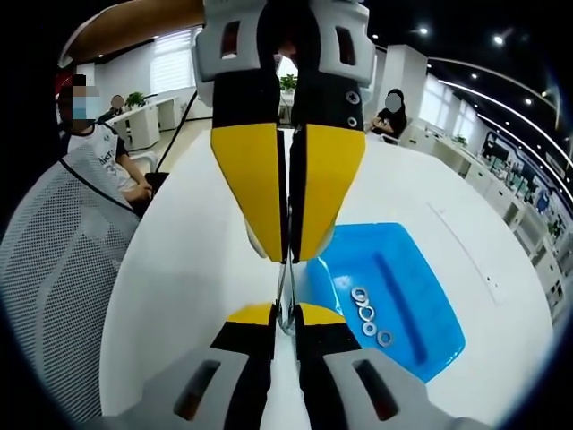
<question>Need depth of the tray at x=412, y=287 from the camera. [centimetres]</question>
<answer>16.6 cm</answer>
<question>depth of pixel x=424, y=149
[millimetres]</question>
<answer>2325 mm</answer>
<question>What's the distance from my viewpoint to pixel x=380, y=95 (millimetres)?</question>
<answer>3233 mm</answer>
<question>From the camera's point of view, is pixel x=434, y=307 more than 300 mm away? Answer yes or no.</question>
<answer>no</answer>
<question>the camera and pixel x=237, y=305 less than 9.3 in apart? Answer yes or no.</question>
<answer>yes</answer>
